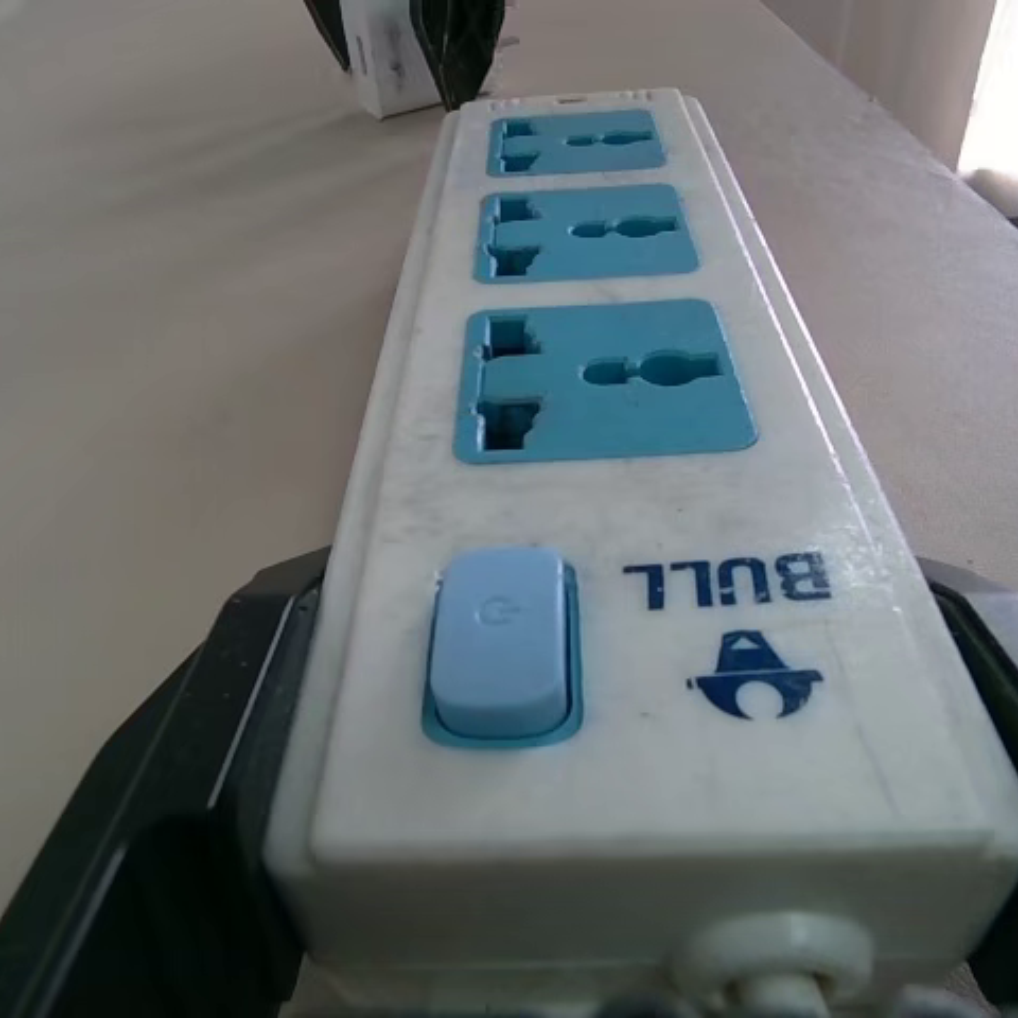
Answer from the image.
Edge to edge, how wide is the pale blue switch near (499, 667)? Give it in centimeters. 1.0 centimeters.
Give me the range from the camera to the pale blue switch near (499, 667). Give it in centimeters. 6.3 centimeters.
